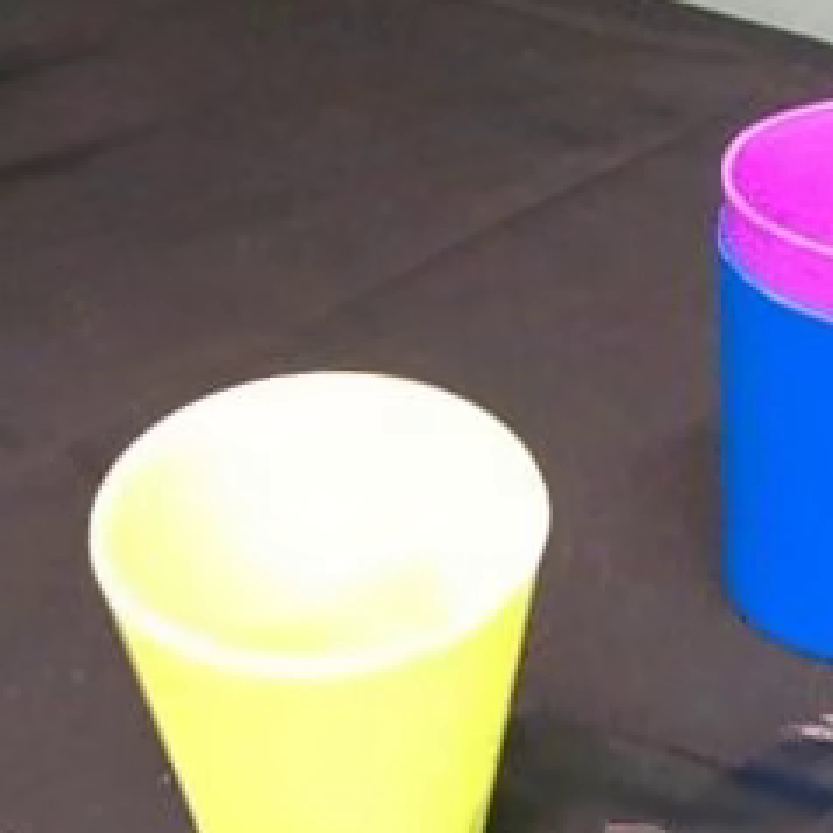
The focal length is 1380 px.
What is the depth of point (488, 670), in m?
0.182
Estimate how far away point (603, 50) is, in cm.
51.6
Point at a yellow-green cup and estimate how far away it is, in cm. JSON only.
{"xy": [313, 540], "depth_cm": 22.1}
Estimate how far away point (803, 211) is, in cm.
25.8
